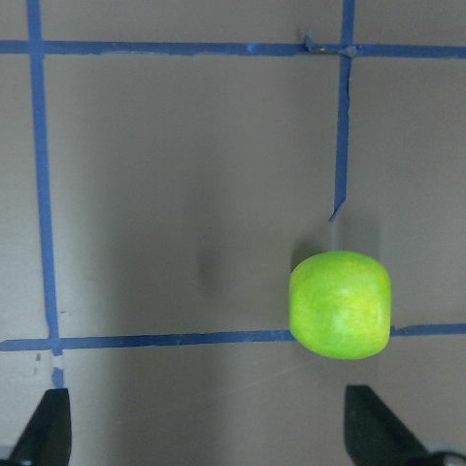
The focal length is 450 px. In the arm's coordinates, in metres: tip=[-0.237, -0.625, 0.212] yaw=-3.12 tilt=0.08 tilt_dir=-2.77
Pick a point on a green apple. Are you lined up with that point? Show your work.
Green apple: at (340, 288)
Spot straight below the gripper: (166, 281)
Error right in the image ≈ 0.119 m
Error up in the image ≈ 0.003 m
Image right, in the arm's axes = (cos(yaw), sin(yaw)) = (cos(-3.12), sin(-3.12)) = (-1.000, -0.022)
Image up, in the arm's axes = (-sin(yaw), cos(yaw)) = (0.022, -1.000)
Move = error right * image right + error up * image up = 0.119 * (-1.000, -0.022) + 0.003 * (0.022, -1.000) = (-0.119, -0.006) m
Goal = tip + move = (-0.237, -0.625) + (-0.119, -0.006) = (-0.356, -0.631) m
Distance to move = sqrt((-0.119)^2 + (-0.006)^2) = 0.119 m
Lined up (within 0.02 m)? 0.119 >= 0.02, so no
